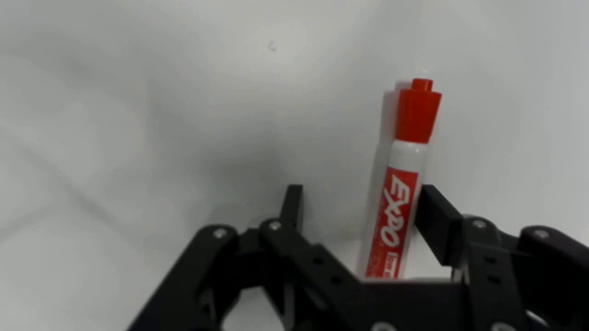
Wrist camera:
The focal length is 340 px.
Q1. Looking at this photo, what's the depth of the marker? If something is missing from the image, reply "can't see it".
A1. 159 millimetres

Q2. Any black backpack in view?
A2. Nope

Q3. Distance of the spot at pixel <549, 87> from the lens?
A3. 169 millimetres

Q4. From where this photo was taken, how far away is the spot at pixel <273, 208>?
A4. 166 millimetres

